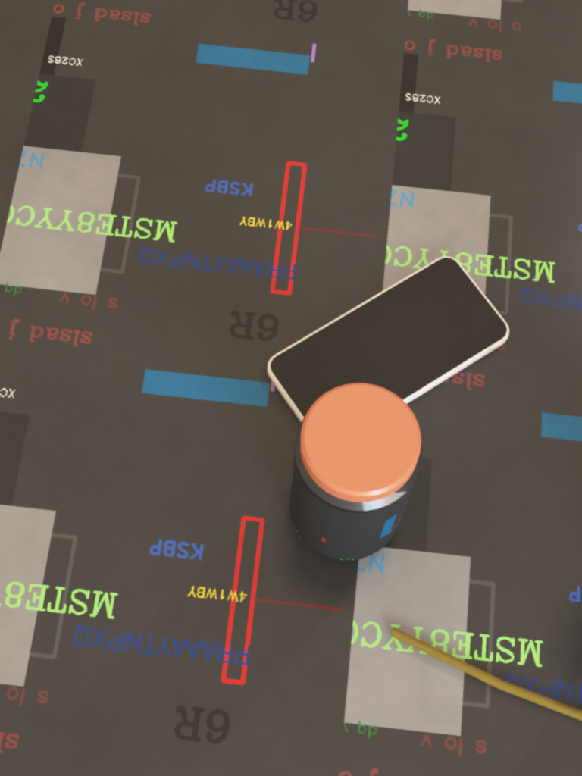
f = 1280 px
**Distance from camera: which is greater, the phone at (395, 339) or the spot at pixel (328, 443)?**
the phone at (395, 339)

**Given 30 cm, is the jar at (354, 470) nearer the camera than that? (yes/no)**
no

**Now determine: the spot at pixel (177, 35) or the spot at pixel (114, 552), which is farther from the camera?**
the spot at pixel (177, 35)

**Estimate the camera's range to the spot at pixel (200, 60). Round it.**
about 97 cm

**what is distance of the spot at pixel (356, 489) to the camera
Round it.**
about 70 cm

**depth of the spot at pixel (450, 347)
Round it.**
about 88 cm

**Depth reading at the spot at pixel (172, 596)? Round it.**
about 82 cm

